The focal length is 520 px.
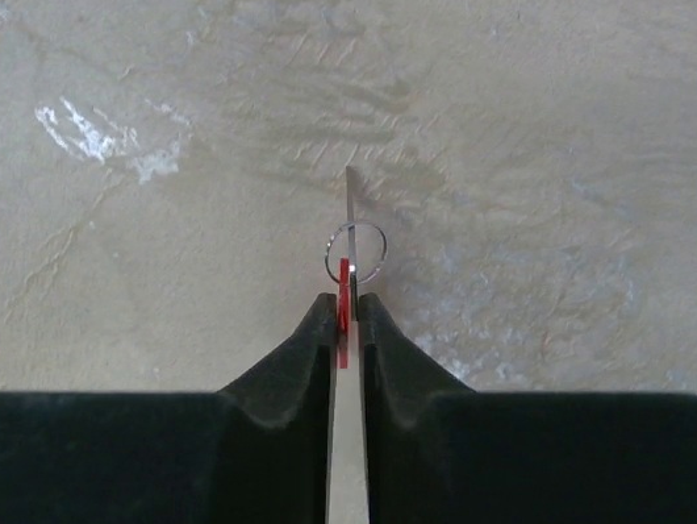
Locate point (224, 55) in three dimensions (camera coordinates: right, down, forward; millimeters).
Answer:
(-38, -63, 157)

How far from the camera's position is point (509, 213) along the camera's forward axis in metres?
0.169

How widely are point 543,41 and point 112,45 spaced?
0.437 feet

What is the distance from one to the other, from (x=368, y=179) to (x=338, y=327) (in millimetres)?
49

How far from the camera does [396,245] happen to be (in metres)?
0.170

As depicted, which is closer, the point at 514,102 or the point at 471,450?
the point at 471,450

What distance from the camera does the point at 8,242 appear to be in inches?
6.56

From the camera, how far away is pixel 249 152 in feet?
0.534

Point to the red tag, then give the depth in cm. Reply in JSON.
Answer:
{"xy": [345, 286], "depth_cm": 15.9}

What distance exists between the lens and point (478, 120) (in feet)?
0.534

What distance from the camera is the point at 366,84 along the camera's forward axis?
16.0 centimetres

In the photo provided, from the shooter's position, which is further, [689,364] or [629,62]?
[689,364]

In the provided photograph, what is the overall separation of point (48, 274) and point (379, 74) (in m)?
0.125

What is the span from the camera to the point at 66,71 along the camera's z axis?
0.156 meters

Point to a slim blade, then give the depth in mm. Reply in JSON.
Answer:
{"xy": [350, 199], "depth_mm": 167}

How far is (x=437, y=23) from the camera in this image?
0.156 meters

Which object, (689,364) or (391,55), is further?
(689,364)

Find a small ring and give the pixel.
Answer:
[355,253]

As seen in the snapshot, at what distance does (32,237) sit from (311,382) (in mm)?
129

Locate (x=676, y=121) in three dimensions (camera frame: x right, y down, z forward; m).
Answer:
(0.107, -0.045, 0.164)
